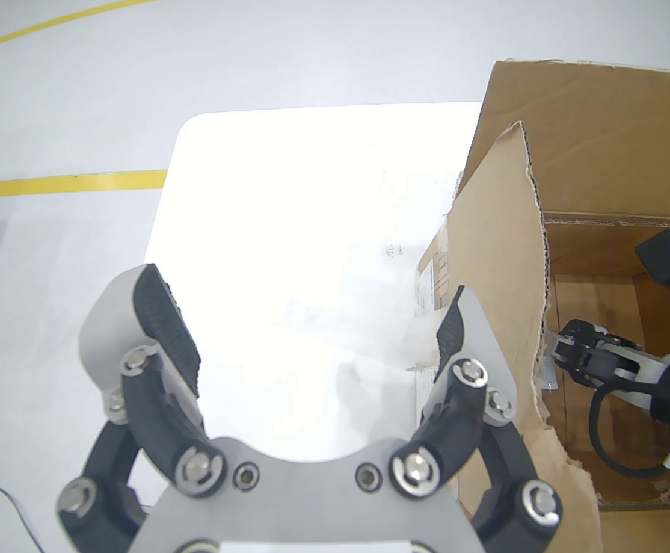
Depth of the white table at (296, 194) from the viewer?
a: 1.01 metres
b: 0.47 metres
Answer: b
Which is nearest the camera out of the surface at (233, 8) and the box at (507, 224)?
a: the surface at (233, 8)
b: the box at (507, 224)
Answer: b
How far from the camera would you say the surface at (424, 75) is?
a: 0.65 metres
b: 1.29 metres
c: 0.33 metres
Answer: b
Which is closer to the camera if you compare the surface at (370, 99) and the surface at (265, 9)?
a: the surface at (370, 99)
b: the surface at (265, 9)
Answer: a
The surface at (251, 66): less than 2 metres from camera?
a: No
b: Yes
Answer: b
